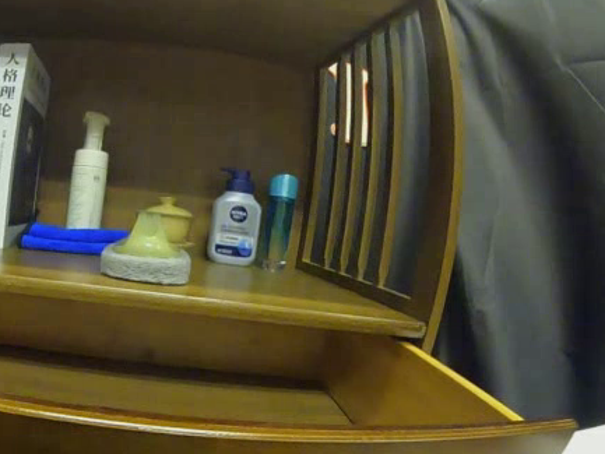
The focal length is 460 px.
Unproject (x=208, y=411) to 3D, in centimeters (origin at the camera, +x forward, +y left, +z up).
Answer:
(36.0, 7.3, -18.1)

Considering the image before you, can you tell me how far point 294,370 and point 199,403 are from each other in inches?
5.66

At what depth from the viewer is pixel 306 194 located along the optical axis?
71.3 cm

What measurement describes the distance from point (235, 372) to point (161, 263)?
203 mm

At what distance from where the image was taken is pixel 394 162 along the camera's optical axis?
482mm

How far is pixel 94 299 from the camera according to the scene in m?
0.28

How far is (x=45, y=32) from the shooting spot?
568 mm

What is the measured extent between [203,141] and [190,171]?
56 millimetres

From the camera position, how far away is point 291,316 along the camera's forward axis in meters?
0.34

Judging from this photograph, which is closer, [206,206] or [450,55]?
[450,55]

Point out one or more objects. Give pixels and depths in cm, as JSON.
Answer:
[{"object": "cabinet", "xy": [133, 140], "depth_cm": 62.9}, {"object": "white pump bottle", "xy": [88, 173], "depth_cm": 50.9}, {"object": "folded blue cloth", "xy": [70, 235], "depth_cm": 44.8}, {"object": "countertop", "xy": [287, 303], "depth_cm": 35.9}, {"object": "slim teal bottle", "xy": [280, 220], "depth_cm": 60.7}]

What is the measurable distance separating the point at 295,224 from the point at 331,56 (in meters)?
0.30

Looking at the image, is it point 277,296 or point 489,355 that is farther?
point 489,355

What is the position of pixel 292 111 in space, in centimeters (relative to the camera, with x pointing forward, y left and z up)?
(71.4, 0.3, 20.9)

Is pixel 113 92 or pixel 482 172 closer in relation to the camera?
pixel 113 92

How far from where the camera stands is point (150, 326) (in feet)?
1.42

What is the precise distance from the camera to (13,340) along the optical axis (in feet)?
1.27

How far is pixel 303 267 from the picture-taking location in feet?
2.20
